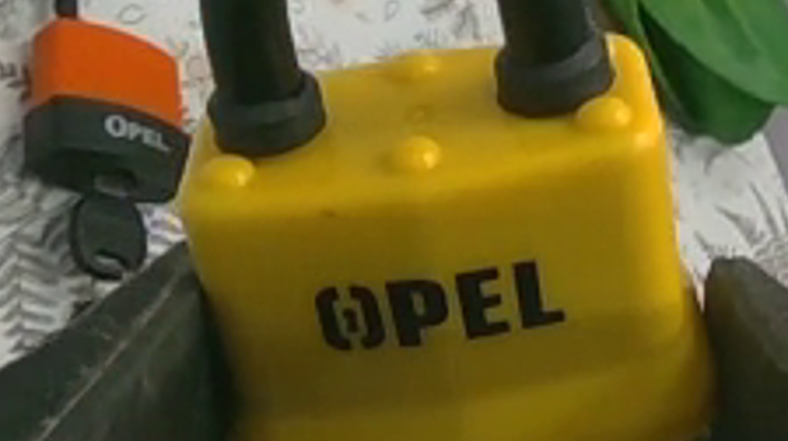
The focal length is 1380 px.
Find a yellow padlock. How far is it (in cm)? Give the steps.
Pixel: (429, 236)
Opposite edges: (179, 200), (656, 104)
Apparent size = √((656 − 179)² + (200 − 104)²) = 487 px
True size ≈ 4.3 cm
Distance = focal length × true size ÷ apparent size = 1380 × 4.3 ÷ 487 = 12.2 cm
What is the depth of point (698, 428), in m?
0.131
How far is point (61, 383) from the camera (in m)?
0.102
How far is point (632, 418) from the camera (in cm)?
12.7
